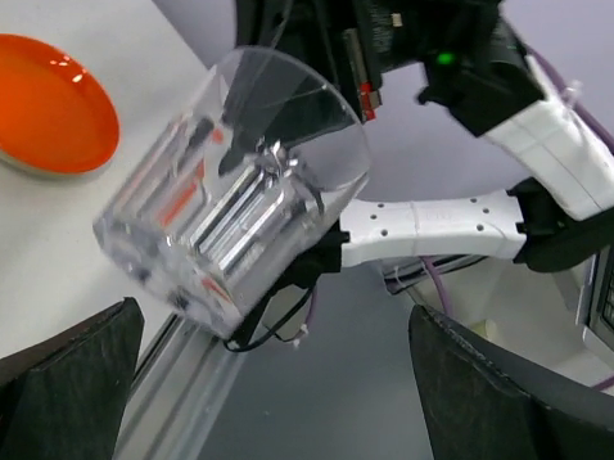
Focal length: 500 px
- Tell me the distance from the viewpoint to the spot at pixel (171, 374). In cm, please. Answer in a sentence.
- The estimated depth of the spot at pixel (171, 374) from the camera is 49.2 cm.
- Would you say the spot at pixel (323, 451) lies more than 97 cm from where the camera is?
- no
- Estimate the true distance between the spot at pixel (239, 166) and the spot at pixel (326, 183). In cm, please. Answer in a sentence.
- From the spot at pixel (239, 166) to the spot at pixel (326, 183) it is 3.5 cm.
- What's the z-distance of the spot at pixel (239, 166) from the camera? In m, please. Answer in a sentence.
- The spot at pixel (239, 166) lies at roughly 0.172 m from the camera.
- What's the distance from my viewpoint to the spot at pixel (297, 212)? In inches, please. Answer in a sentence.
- The spot at pixel (297, 212) lies at roughly 7.1 in from the camera.
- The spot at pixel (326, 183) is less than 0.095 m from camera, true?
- no
